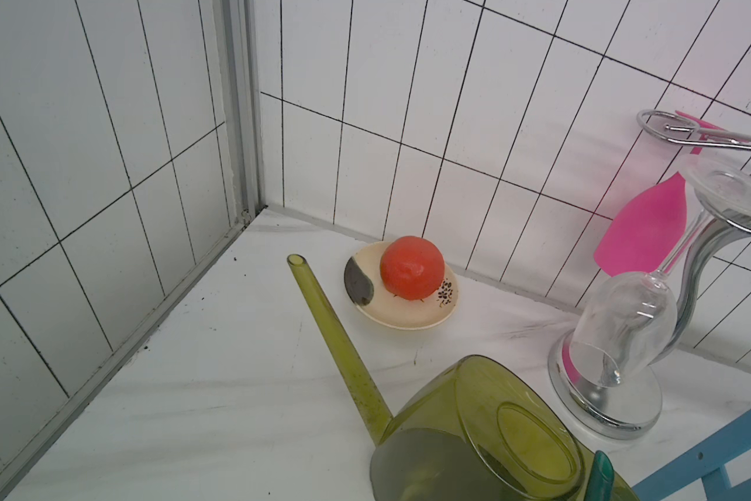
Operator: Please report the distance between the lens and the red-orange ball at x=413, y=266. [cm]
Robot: 49.1
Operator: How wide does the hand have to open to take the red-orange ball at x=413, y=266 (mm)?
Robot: 85
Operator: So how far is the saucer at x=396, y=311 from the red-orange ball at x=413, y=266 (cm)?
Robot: 5.8
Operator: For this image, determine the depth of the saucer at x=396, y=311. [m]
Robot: 0.499
